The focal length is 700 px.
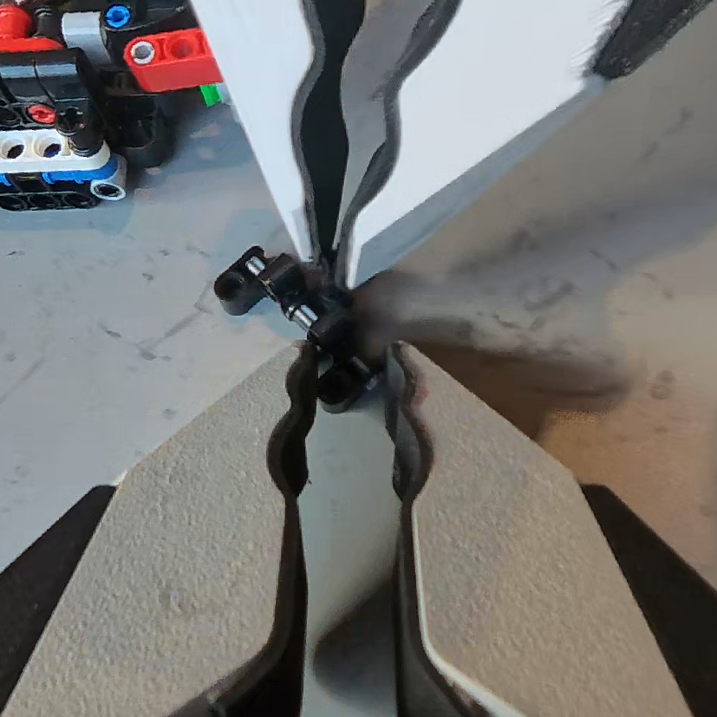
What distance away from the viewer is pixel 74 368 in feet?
0.512

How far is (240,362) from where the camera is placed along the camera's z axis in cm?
15.6

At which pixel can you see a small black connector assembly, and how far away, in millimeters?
(288, 306), 154 millimeters

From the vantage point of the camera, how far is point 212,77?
0.152 metres

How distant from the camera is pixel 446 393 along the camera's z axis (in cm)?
11.4

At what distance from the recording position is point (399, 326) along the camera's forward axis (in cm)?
15.8

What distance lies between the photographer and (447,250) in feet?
0.535
